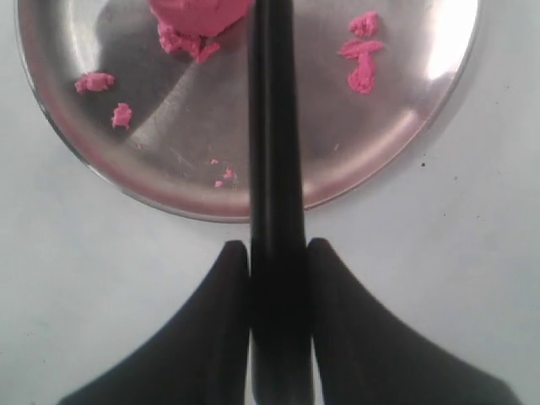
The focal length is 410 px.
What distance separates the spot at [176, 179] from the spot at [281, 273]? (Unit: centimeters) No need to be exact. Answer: I'd say 15 centimeters.
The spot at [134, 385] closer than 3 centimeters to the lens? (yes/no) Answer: no
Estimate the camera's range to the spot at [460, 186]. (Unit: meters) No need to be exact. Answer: Estimated at 0.24 meters.
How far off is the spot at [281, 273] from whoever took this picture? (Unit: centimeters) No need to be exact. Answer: It's roughly 10 centimeters from the lens.
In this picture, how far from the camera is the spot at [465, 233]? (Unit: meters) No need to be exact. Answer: The depth is 0.24 meters.
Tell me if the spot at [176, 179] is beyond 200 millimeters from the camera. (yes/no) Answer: yes
